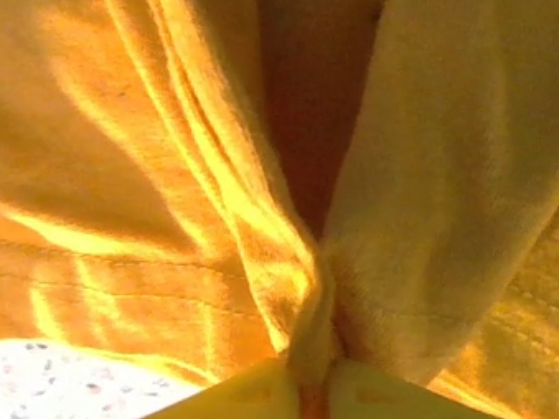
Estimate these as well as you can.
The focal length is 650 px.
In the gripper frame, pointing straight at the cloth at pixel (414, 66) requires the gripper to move up.
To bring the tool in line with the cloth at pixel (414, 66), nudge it right.
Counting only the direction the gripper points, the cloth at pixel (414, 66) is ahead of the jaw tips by 24 mm.
